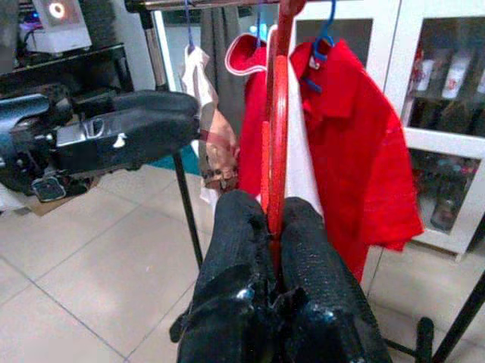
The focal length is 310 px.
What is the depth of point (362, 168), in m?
0.42
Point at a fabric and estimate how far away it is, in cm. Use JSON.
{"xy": [354, 128], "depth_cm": 41.1}
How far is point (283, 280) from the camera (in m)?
0.07
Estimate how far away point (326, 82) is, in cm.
42.7
